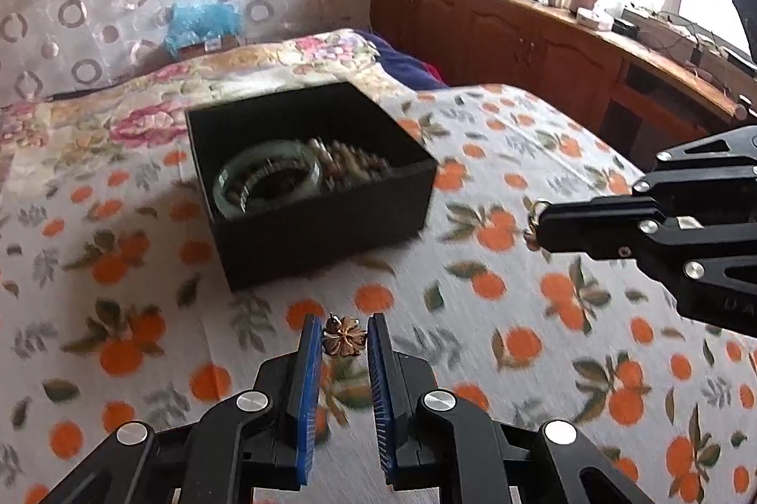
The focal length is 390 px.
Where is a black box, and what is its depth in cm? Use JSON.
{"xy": [298, 239], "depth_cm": 20.5}
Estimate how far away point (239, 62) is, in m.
1.194
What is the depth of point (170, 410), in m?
0.162
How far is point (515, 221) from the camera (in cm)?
26.7
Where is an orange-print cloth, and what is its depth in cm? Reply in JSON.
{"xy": [81, 308], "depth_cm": 19.8}
